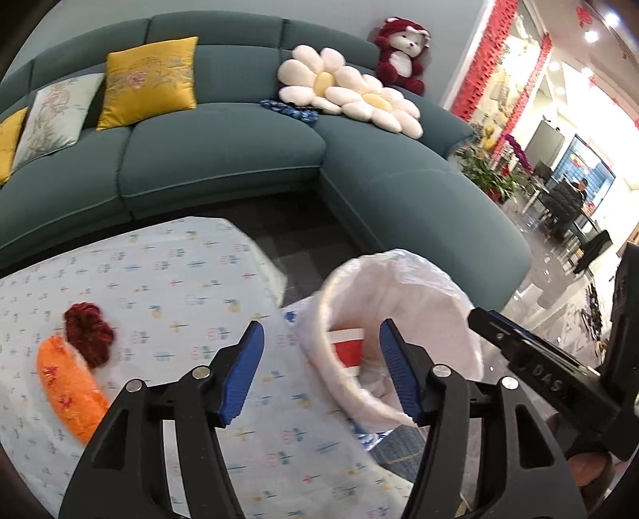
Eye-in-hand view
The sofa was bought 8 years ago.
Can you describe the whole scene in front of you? I see a curved teal sofa with yellow and pale cushions, flower-shaped pillows and a dark red stuffed toy. In front of it are a surface covered with a pale patterned cloth, holding an orange item and a dark red fuzzy one, and a bin lined with a white bag. My black grippers with blue pads reach in from the bottom, and a bright room with red decorations opens up on the right.
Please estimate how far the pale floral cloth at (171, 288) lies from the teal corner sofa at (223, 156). 51.8 centimeters
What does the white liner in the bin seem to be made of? Thin plastic
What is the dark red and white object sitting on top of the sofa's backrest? A stuffed toy animal
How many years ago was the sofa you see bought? The sofa was bought 8 years ago.
